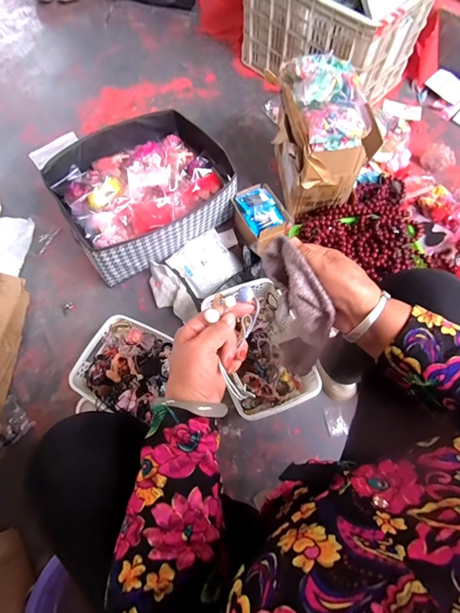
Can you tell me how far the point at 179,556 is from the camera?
0.275 m

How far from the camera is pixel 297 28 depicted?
105.7 centimetres

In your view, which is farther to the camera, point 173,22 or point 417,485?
point 173,22

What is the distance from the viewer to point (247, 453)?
77.9 cm

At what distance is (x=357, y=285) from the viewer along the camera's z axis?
1.142ft

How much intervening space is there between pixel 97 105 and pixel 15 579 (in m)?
1.353

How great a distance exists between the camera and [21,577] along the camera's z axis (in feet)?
2.071

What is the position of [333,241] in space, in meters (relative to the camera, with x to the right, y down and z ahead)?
(0.254, -0.160, 0.847)

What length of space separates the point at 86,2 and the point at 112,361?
163.3 centimetres

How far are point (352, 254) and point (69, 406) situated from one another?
770 millimetres

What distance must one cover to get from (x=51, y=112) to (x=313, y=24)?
910 mm

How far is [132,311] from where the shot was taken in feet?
2.979

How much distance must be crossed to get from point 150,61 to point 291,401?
4.474 feet

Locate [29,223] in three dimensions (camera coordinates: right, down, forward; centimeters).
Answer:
(-58.9, -24.5, 101.3)

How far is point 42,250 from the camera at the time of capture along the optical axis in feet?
3.228

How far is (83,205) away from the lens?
0.871 meters

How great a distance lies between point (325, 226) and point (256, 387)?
437 millimetres

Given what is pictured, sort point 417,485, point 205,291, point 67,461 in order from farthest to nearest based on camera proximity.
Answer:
point 205,291 > point 67,461 > point 417,485

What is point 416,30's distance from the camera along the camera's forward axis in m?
1.083

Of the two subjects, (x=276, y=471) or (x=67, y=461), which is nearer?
(x=67, y=461)

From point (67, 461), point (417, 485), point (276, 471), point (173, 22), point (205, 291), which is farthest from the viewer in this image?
point (173, 22)

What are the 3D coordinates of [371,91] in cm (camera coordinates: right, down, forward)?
(47.1, -71.4, 114.5)

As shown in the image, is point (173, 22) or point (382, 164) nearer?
point (382, 164)
